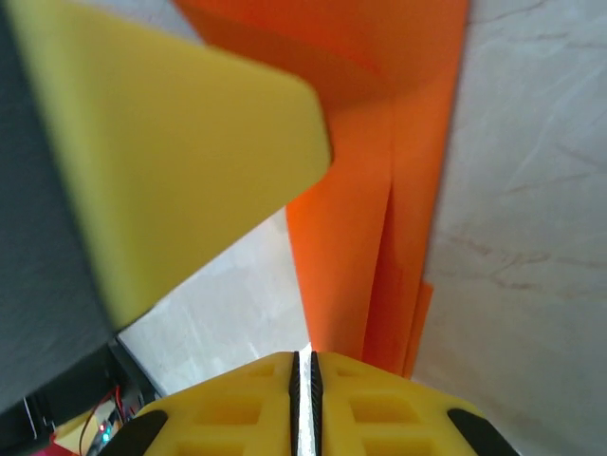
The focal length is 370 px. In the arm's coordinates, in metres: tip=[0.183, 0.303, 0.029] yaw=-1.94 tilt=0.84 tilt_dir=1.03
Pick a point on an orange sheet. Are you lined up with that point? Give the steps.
Orange sheet: at (380, 61)
Spot straight below the gripper: (345, 344)
Gap right in the image ≈ 0.006 m
Gap up in the image ≈ 0.070 m
Image right, in the arm's axes = (cos(yaw), sin(yaw)) = (cos(-1.94), sin(-1.94)) = (-0.361, -0.933)
Image up, in the arm's axes = (-sin(yaw), cos(yaw)) = (0.933, -0.361)
Move = gap right × image right + gap up × image up = 0.006 × (-0.361, -0.933) + 0.070 × (0.933, -0.361) = (0.063, -0.031) m
New position = tip + move = (0.183, 0.303) + (0.063, -0.031) = (0.246, 0.272) m
Distance to move = √(0.063² + (-0.031)²) = 0.070 m
Lined up (within 0.02 m)? 0.070 ≥ 0.02, so no
